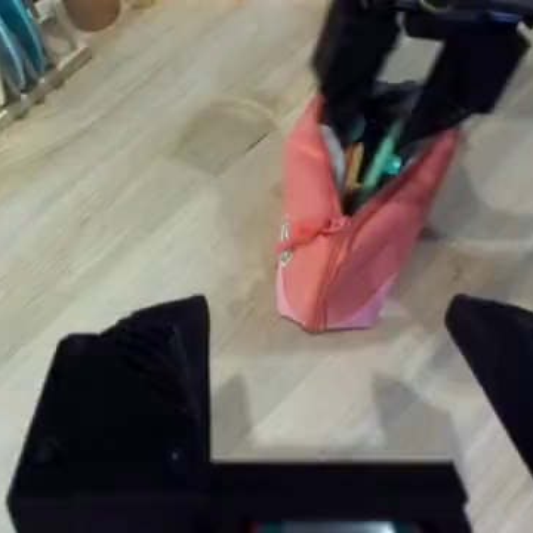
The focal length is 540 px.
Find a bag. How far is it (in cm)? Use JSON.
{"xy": [344, 252], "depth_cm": 35.9}
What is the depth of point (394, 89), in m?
0.454
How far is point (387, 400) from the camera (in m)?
0.408
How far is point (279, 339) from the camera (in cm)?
43.5
